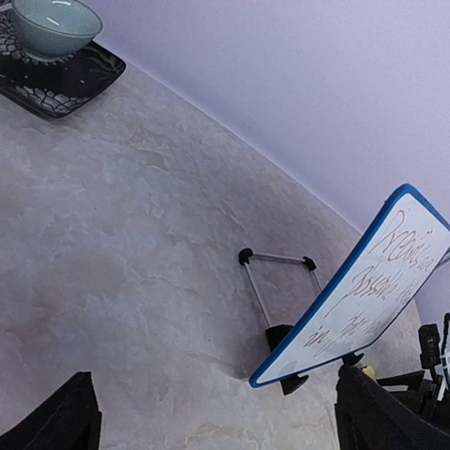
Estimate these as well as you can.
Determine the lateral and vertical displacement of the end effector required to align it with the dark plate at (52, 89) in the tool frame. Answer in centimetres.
17.8 cm to the left, 8.3 cm up

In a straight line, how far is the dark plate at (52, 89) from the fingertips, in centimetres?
35.3 cm

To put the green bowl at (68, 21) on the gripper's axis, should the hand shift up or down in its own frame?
Up

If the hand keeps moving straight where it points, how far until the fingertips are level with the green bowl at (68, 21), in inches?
14.2 in

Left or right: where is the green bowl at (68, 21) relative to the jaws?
Left

